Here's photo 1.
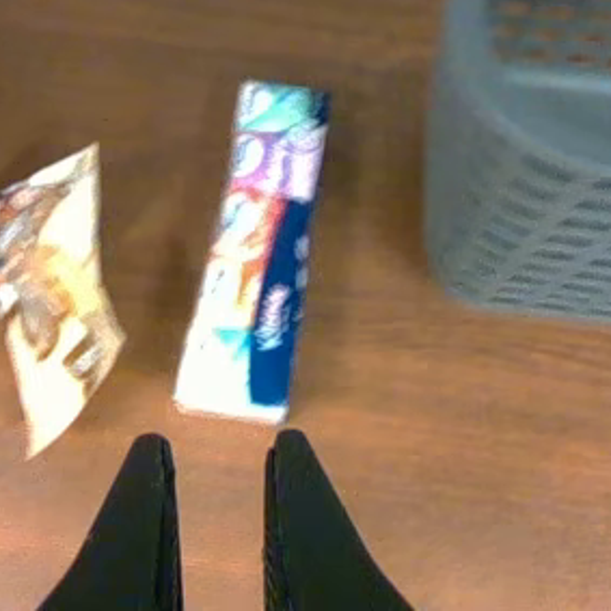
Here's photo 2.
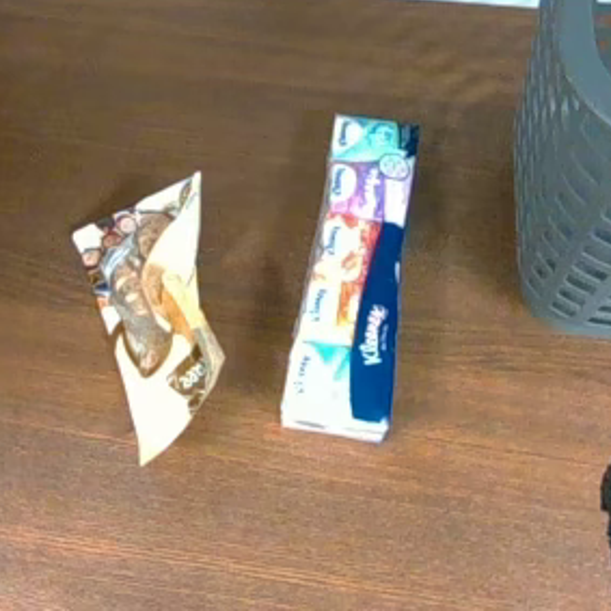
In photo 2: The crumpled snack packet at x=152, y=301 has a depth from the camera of 52.5 cm.
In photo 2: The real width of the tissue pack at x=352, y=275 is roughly 6.7 cm.
